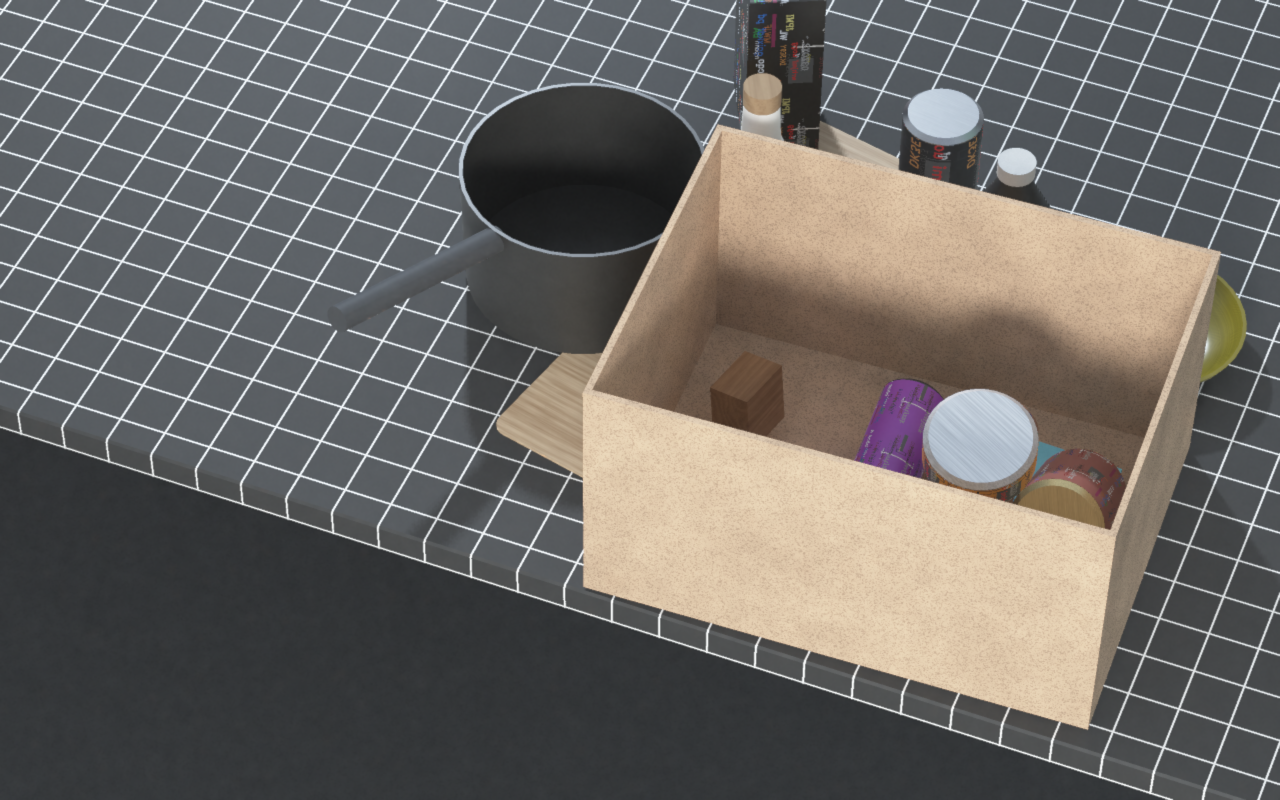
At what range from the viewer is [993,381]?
10.523 ft

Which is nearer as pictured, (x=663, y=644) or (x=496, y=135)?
(x=496, y=135)

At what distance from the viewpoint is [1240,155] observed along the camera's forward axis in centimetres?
341.7

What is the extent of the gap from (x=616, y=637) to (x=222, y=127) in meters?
0.72

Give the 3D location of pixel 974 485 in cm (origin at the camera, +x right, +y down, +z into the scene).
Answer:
(24.5, 6.3, 295.0)

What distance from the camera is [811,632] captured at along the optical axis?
9.947 feet

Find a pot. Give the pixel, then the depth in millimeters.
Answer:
(555, 214), 3355 millimeters

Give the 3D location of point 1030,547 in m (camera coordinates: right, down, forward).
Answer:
(0.279, 0.105, 2.876)

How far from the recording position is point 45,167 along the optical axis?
3.40 m

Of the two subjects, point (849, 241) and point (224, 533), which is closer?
point (849, 241)

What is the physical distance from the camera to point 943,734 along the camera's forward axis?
3791 millimetres

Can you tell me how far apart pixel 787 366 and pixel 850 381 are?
53 millimetres

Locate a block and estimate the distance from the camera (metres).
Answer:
(749,395), 3.115 metres

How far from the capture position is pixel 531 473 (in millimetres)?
3170

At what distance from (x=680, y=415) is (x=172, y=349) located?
535mm

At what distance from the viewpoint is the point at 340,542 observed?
3945 millimetres

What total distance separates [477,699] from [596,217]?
64.5cm

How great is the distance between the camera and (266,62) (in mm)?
3486

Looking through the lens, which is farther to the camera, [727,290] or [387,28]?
[387,28]
